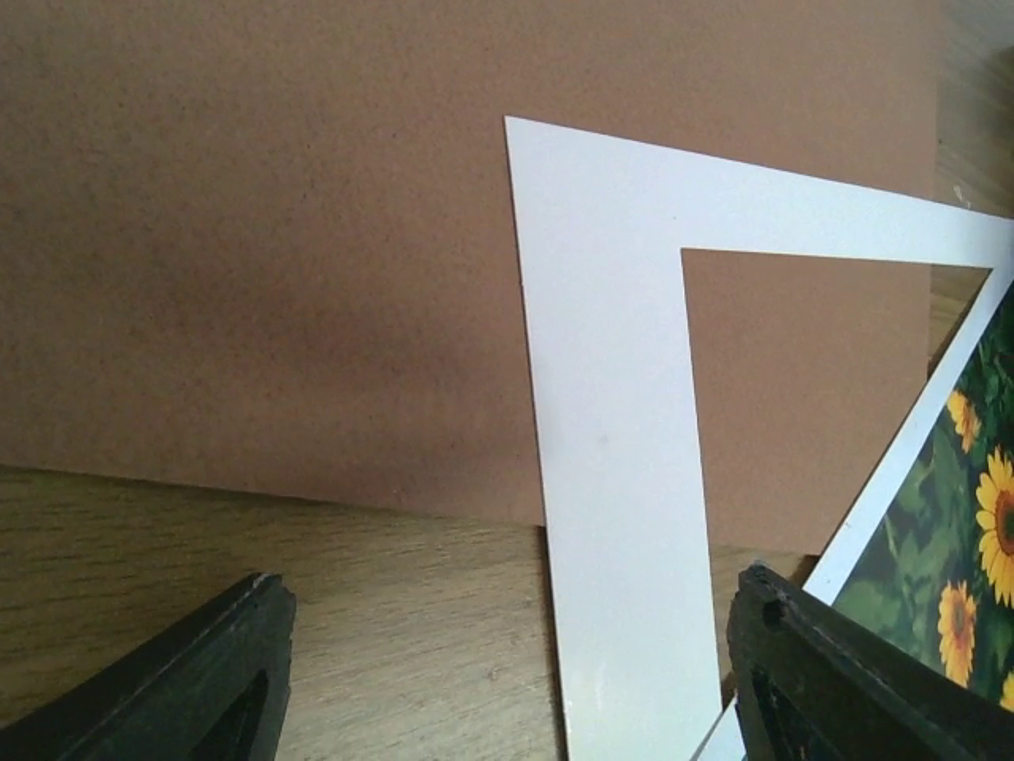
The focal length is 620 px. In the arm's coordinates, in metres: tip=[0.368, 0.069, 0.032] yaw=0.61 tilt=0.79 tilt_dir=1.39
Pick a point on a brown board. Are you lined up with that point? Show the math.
Brown board: pixel (262, 294)
Going straight down, the gripper lands at: (440, 584)
Error right in the picture ~ -0.032 m
Error up in the picture ~ 0.049 m
Picture right, in the arm's axes = (cos(yaw), sin(yaw)) = (cos(0.61), sin(0.61)) = (0.820, 0.573)
Picture up, in the arm's axes = (-sin(yaw), cos(yaw)) = (-0.573, 0.820)
Move = error right * picture right + error up * picture up = -0.032 * (0.820, 0.573) + 0.049 * (-0.573, 0.820) = (-0.054, 0.022) m
New position = tip + move = (0.368, 0.069) + (-0.054, 0.022) = (0.314, 0.091) m
Distance to move = sqrt((-0.054)**2 + 0.022**2) = 0.058 m
Lined up (within 0.02 m)? 0.058 >= 0.02, so no
